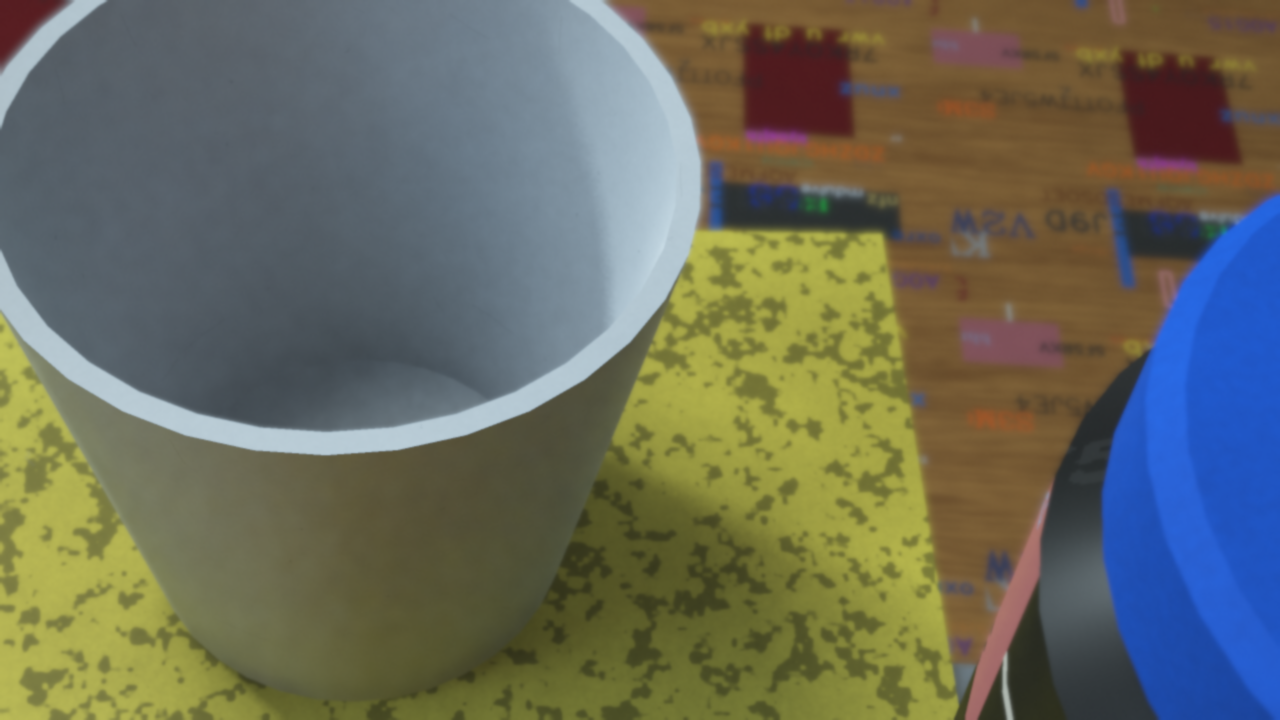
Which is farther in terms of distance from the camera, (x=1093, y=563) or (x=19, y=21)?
(x=19, y=21)

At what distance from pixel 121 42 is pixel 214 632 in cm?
7.9

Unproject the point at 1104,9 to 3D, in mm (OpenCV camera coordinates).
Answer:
(335, -253, 1455)

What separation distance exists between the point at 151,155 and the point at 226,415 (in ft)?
0.164

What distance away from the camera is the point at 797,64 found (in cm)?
139.5

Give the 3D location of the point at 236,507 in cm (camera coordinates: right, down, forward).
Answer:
(-4.6, 1.7, 22.8)

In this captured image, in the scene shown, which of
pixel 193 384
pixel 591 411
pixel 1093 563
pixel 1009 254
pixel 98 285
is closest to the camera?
pixel 1093 563

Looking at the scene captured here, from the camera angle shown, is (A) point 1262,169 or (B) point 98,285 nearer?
(B) point 98,285

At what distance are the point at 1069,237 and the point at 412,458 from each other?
114.1 cm

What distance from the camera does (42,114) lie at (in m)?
0.249

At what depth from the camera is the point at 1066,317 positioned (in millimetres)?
1270

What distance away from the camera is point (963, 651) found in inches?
43.83

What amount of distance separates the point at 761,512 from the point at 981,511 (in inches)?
34.90

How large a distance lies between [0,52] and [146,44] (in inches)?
45.35

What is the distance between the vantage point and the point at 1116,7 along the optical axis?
145.7cm

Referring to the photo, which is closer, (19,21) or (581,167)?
(581,167)

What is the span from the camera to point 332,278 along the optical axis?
0.303 metres

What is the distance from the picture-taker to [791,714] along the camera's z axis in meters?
0.286

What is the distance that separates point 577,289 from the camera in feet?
0.923

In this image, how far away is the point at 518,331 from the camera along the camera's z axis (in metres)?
0.299

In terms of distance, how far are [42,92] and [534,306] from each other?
0.255 feet

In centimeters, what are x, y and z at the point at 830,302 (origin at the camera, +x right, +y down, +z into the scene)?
(3.2, -1.0, 33.4)

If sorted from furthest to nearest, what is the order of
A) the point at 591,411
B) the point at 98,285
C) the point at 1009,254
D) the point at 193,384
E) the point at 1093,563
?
the point at 1009,254 → the point at 193,384 → the point at 98,285 → the point at 591,411 → the point at 1093,563
